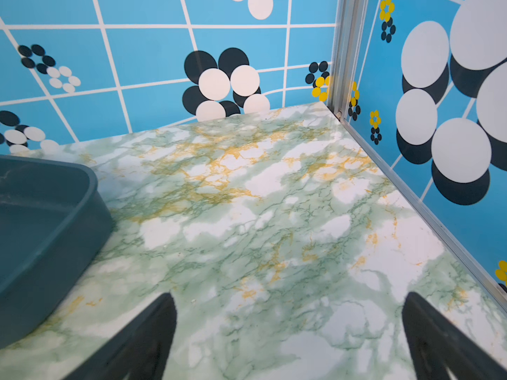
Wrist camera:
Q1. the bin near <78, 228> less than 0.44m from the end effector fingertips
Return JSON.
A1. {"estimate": true}

